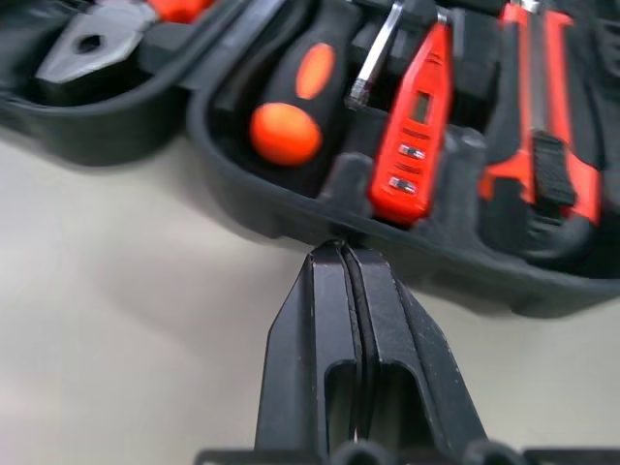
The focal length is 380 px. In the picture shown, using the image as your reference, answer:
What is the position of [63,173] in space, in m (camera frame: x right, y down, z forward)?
(-0.077, -0.019, 0.118)

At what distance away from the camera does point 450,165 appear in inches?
4.48

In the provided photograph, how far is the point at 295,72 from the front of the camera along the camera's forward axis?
121mm

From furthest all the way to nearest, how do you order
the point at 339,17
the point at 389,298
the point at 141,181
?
1. the point at 339,17
2. the point at 141,181
3. the point at 389,298

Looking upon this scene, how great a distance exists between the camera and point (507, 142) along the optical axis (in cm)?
11.7

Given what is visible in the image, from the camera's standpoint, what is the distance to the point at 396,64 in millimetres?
137

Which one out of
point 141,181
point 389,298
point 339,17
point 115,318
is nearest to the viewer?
point 389,298

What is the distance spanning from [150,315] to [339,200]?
0.193 ft

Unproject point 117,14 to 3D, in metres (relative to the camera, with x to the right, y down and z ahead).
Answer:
(-0.063, -0.072, 0.123)

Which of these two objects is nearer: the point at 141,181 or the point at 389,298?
the point at 389,298

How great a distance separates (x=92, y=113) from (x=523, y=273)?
121 mm

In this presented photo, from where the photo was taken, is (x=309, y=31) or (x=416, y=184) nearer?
(x=416, y=184)

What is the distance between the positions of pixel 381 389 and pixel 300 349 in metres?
0.01

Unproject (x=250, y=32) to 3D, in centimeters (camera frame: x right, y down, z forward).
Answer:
(-2.0, -6.7, 12.7)

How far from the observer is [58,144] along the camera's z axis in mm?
113

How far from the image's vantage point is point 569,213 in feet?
0.35

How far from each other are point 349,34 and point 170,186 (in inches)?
3.27

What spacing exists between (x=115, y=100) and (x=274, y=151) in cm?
4.6

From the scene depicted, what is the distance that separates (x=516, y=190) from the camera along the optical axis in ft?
0.36

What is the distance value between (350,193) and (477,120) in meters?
0.07

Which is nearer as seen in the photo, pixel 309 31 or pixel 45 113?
pixel 45 113

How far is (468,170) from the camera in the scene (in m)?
0.11

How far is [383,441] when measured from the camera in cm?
6.2
